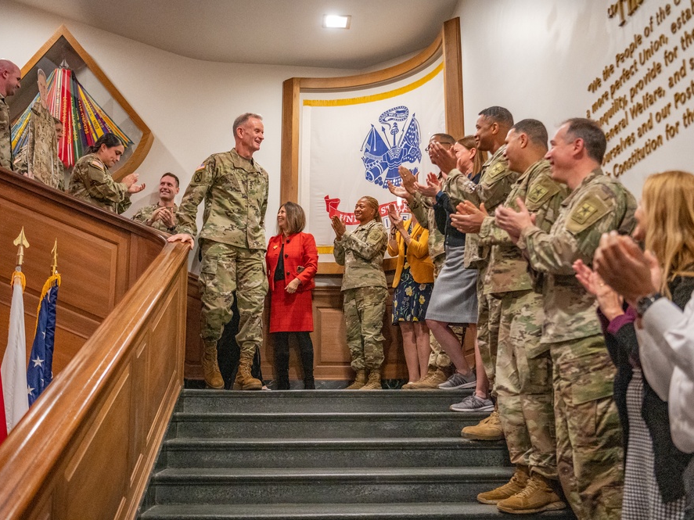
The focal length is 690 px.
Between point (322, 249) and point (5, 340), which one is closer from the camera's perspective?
point (5, 340)

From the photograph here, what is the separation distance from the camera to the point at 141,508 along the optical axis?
2.64 meters

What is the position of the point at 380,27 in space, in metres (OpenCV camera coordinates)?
(0.29, -2.04, 6.05)

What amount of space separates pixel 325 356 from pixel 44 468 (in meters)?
4.21

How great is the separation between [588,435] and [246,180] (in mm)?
2887

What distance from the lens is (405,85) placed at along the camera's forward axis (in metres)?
6.28

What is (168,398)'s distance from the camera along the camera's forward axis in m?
3.33

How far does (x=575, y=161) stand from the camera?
2559 millimetres

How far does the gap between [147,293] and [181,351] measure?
0.96m

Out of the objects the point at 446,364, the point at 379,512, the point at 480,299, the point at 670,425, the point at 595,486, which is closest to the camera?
the point at 670,425

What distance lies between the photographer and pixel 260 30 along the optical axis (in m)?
6.13

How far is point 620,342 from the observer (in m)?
1.86

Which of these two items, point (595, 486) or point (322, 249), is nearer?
point (595, 486)

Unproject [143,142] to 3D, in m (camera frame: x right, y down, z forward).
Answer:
(-1.82, -1.05, 6.11)

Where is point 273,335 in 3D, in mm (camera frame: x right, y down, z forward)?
(-578, 596, 5390)

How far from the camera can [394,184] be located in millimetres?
6133

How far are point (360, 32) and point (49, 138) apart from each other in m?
2.81

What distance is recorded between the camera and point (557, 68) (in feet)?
12.1

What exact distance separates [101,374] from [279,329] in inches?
117

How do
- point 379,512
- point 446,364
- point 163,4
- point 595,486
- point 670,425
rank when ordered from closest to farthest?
point 670,425 → point 595,486 → point 379,512 → point 446,364 → point 163,4

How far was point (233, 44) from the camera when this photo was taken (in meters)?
6.31

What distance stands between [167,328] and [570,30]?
2506mm

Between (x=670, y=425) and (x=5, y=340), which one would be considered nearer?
(x=670, y=425)
